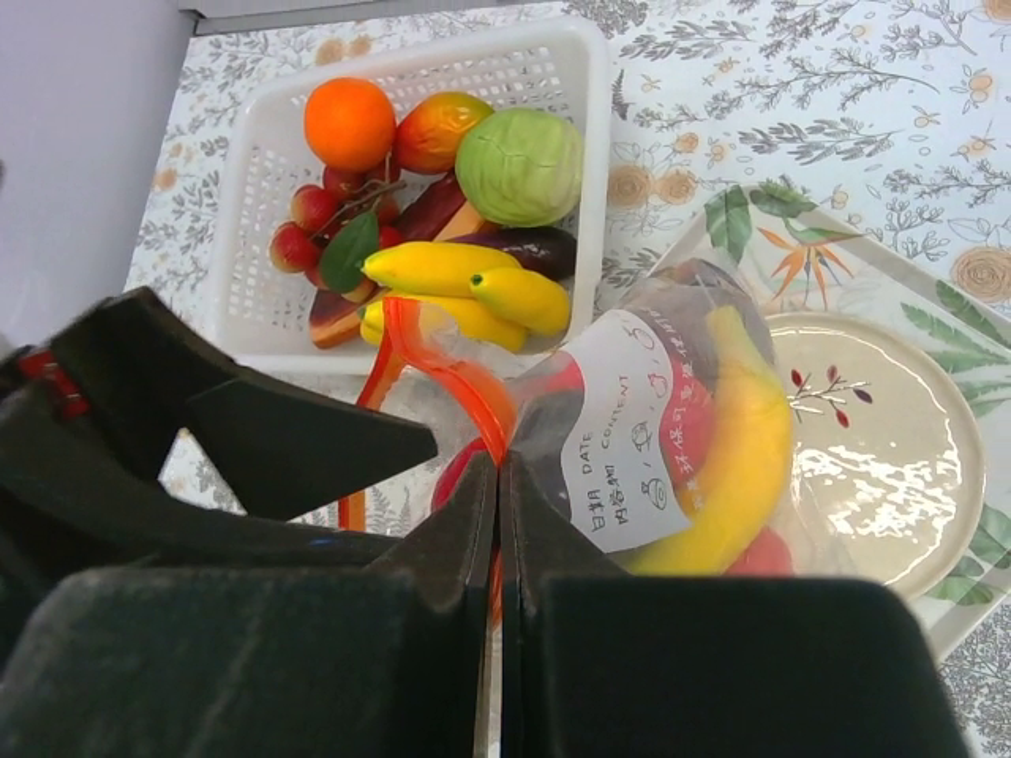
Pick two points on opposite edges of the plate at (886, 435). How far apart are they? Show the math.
True size ≈ 18.0 cm
Edges: (865, 324), (910, 600)
Size in the image = √((910 - 865)² + (600 - 324)²) = 280 px
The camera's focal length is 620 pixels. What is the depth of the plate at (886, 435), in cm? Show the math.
Depth = focal length × true size / size in the image = 620 × 18.0 / 280 = 39.9 cm
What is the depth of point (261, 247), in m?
0.571
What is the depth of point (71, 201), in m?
0.720
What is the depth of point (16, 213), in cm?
67.3
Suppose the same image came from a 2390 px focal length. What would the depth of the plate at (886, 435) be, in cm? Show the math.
Depth = focal length × true size / size in the image = 2390 × 18.0 / 280 = 153.6 cm
